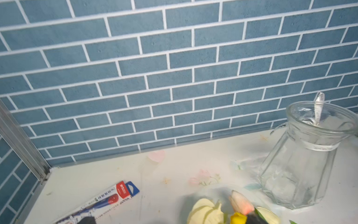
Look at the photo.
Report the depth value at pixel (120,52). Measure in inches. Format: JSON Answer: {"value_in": 14.1}
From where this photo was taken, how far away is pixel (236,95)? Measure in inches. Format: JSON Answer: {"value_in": 18.8}
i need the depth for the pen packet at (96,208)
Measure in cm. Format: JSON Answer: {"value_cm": 32.4}
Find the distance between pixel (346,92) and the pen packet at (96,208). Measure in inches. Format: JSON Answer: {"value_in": 31.4}
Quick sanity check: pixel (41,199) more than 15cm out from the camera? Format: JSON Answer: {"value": true}
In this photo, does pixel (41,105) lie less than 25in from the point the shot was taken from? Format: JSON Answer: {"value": true}
